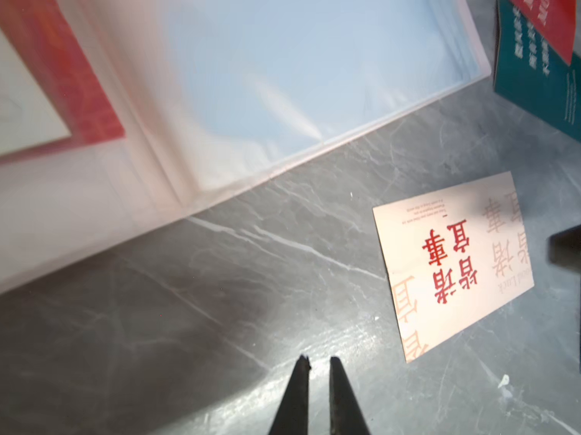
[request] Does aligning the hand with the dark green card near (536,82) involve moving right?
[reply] yep
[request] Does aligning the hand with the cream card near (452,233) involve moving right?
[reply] yep
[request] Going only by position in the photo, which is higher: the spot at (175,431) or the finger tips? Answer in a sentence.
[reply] In the photo, the finger tips appear higher than the spot at (175,431).
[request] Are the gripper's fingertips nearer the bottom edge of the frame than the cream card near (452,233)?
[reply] Yep.
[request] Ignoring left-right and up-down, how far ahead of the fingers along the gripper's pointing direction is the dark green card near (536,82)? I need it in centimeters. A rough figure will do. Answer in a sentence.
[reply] The dark green card near (536,82) lies ahead of the gripper tips, along the gripper axis, by 20 cm.
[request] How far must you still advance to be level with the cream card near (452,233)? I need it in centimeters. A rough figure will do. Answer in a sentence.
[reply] For the fingertips to be even with the cream card near (452,233), the arm must advance 10 cm.
